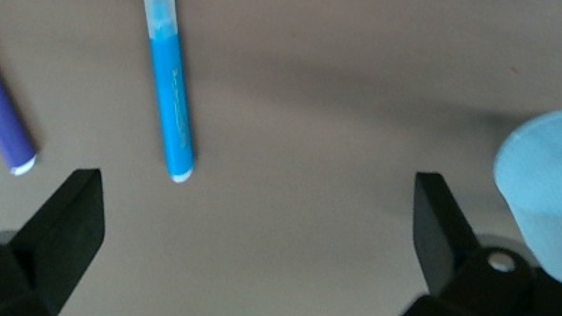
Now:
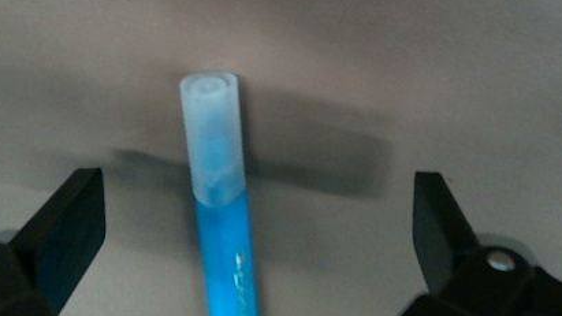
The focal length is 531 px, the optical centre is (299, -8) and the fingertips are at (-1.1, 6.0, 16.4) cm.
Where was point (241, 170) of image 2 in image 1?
[174, 21]
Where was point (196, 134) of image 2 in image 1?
[149, 0]
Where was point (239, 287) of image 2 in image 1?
[175, 89]
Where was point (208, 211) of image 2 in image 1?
[156, 42]
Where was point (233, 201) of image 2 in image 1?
[170, 37]
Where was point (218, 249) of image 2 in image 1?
[162, 65]
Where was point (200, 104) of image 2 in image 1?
out of view
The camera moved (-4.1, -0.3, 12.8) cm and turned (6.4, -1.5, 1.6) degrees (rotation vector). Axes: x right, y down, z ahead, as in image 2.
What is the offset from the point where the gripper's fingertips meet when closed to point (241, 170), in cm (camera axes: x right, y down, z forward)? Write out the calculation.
In image 1: (174, 21)
Lens distortion: small
Without the rotation = (174, 21) rotated by (-6.4, 1.5, -1.6) degrees = (189, 84)
Parallax in y = 84 − 170 = -86 px
Pixels from centre = 84 − (-8) = 92 px
Depth = (focal length × move down − pixels from centre × move ahead) / parallax = (531 × (-0.3) − 92 × 12.8) / (-86) = (-159.3 − 1177.6) / (-86) = -1336.9 / (-86) = 15.5 cm
Right of the camera = (x − centre x) × depth / focal length = (241 − 299) × 15.5 / 531 = -1.7 cm
Down from the camera = (y − centre y) × depth / focal length = (170 − (-8)) × 15.5 / 531 = 5.2 cm
From the fingertips = (right, down, depth) − fingertips = (-1.7, 5.2, 15.5) − (-1.1, 6.0, 16.4) = (-0.6, -0.8, -0.9) cm
Would the fingertips close on that exact spot? yes
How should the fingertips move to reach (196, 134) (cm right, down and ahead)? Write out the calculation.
In image 1: (149, 0)
Lens distortion: small
Without the rotation = (149, 0) rotated by (-6.4, 1.5, -1.6) degrees = (164, 63)
Parallax in y = 63 − 134 = -71 px
Pixels from centre = 63 − (-8) = 71 px
Depth = (focal length × move down − pixels from centre × move ahead) / parallax = (531 × (-0.3) − 71 × 12.8) / (-71) = (-159.3 − 908.8) / (-71) = -1068.1 / (-71) = 15.0 cm
Right of the camera = (x − centre x) × depth / focal length = (196 − 299) × 15.0 / 531 = -2.9 cm
Down from the camera = (y − centre y) × depth / focal length = (134 − (-8)) × 15.0 / 531 = 4.0 cm
From the fingertips = (right, down, depth) − fingertips = (-2.9, 4.0, 15.0) − (-1.1, 6.0, 16.4) = (-1.8, -2.0, -1.4) cm
Would the fingertips close on that exact spot? no
